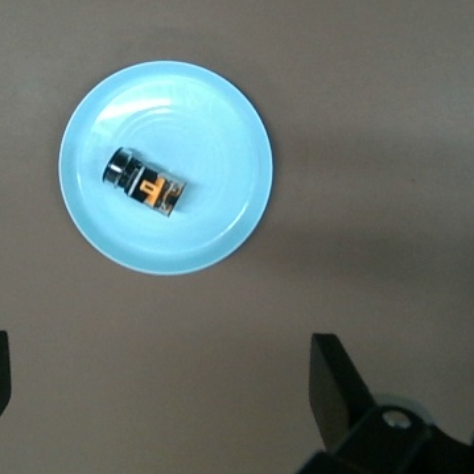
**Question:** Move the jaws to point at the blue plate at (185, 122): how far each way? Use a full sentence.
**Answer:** Move 4 millimetres right and 77 millimetres up to align with the blue plate at (185, 122).

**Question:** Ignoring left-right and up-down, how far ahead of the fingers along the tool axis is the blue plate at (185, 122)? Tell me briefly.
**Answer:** It's 296 millimetres.

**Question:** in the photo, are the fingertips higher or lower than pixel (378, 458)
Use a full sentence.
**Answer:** In the photo, the fingertips appear higher than pixel (378, 458).

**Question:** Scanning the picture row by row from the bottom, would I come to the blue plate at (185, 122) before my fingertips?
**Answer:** No.

